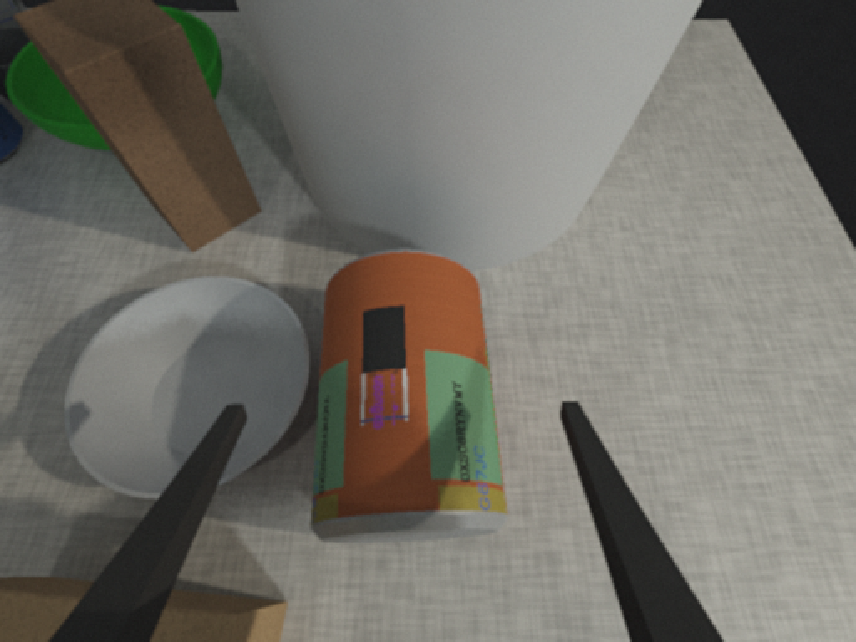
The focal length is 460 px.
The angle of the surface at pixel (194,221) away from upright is 0 degrees.
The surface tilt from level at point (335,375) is 48 degrees.
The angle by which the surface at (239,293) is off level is 57 degrees.
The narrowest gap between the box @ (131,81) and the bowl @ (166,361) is 4 centimeters.
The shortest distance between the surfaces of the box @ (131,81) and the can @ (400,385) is 10 centimeters.
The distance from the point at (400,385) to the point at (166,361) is 15 centimeters.
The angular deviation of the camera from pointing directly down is 28 degrees.
